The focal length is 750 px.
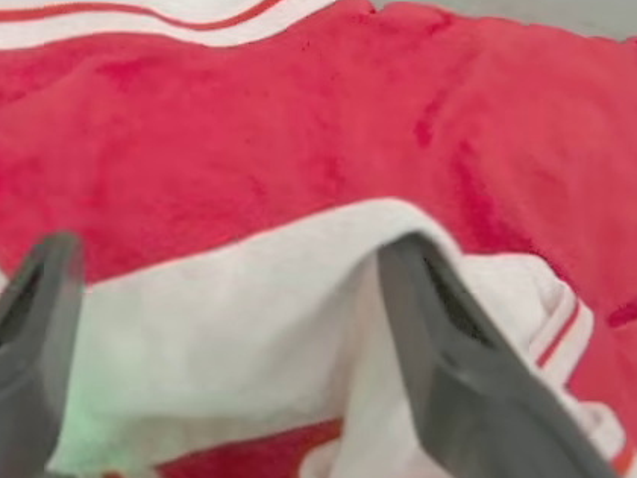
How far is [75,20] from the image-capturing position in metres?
0.223

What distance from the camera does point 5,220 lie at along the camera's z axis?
18.2 centimetres

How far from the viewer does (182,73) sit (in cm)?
23.1

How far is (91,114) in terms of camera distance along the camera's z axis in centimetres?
21.0

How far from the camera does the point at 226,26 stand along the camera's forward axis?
9.88 inches

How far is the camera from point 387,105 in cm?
26.5

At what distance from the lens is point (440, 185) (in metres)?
0.254

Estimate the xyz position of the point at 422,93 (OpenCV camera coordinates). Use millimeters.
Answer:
(37, -54, 280)

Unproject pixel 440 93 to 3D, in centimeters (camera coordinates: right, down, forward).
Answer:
(4.5, -5.5, 28.4)

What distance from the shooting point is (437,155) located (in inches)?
10.29

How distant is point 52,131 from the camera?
0.202m

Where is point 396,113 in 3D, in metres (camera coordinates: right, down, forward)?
(0.026, -0.045, 0.265)
